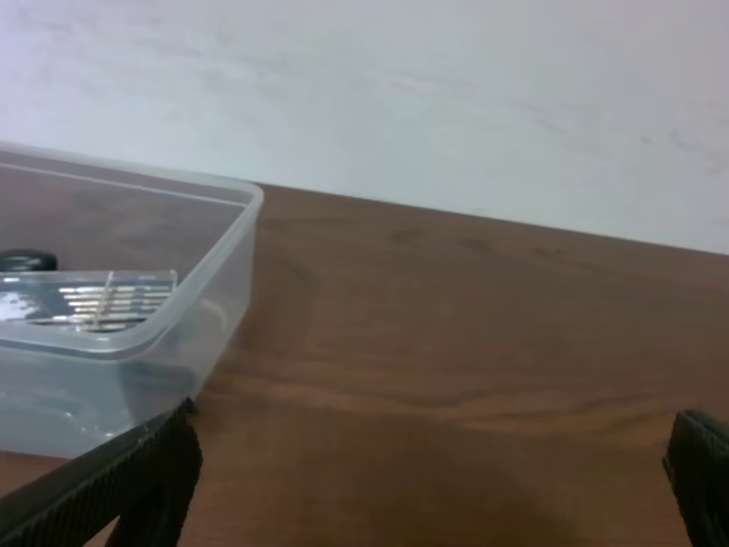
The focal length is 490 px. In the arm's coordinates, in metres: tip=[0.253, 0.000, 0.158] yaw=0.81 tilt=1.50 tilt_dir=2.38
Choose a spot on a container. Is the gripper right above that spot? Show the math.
Container: at (53, 388)
Where the gripper would land: below the picture
Error right in the picture ≈ -0.160 m
Error up in the picture ≈ 0.103 m
Picture right, in the arm's axes = (cos(yaw), sin(yaw)) = (cos(0.81), sin(0.81)) = (0.689, 0.724)
Picture up, in the arm's axes = (-sin(yaw), cos(yaw)) = (-0.724, 0.689)
Move = error right × picture right + error up × picture up = -0.160 × (0.689, 0.724) + 0.103 × (-0.724, 0.689) = (-0.185, -0.045) m
New position = tip + move = (0.253, 0.000) + (-0.185, -0.045) = (0.068, -0.045) m
Length of the move = √((-0.185)² + (-0.045)²) = 0.190 m
Lined up (within 0.02 m)? 0.190 ≥ 0.02, so no
